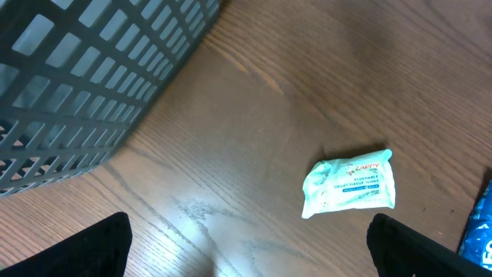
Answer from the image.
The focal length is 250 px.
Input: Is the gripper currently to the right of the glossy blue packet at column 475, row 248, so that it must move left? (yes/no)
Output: No.
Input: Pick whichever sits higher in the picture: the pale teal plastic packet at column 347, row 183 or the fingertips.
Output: The pale teal plastic packet at column 347, row 183.
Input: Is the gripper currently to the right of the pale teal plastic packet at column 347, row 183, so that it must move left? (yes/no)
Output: No.
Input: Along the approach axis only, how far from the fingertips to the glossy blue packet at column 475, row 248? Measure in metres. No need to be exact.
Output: 0.17 m.
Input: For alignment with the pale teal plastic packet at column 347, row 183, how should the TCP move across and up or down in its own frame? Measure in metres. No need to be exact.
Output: 0.14 m to the right and 0.13 m down.
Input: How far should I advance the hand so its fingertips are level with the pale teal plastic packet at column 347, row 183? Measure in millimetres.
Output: 206 mm.
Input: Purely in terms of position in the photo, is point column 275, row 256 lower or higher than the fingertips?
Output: Lower.
